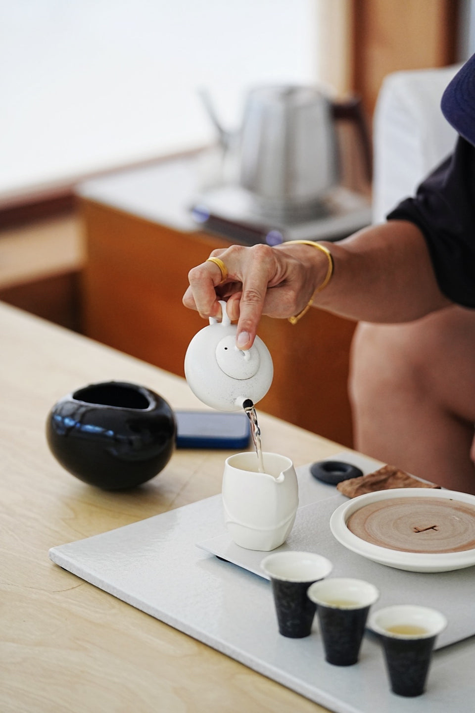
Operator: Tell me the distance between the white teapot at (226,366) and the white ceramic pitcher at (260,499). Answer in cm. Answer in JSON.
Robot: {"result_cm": 13}
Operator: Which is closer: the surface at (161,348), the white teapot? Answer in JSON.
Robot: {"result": "white teapot"}
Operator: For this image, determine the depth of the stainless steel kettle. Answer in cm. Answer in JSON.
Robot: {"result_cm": 245}
